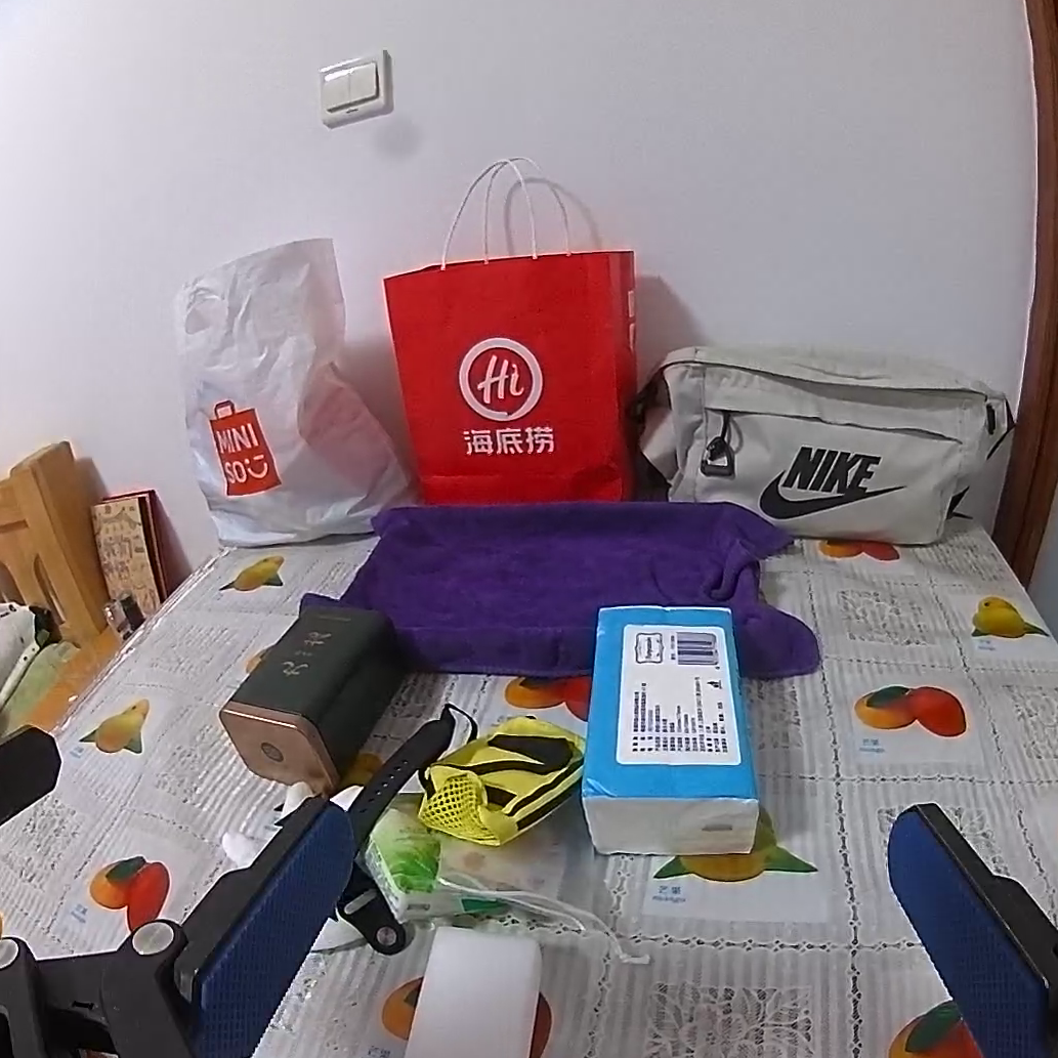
From the image, the width of the blue tissue pack at pixel (668, 785) is estimated at 8.6 centimeters.
The blue tissue pack at pixel (668, 785) and the white sponge block at pixel (480, 987) are 13.5 centimeters apart.
